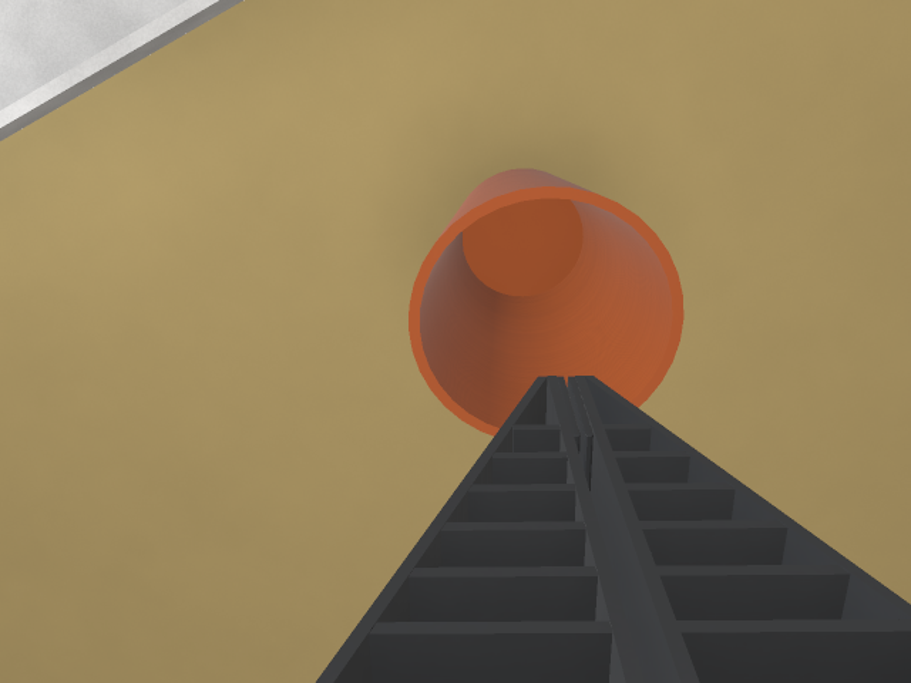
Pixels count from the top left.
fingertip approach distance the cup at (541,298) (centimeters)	16
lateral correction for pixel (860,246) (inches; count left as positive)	-5
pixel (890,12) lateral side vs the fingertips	right
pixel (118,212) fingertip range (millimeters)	227
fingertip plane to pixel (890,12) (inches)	7
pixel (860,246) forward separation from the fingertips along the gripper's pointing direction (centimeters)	17
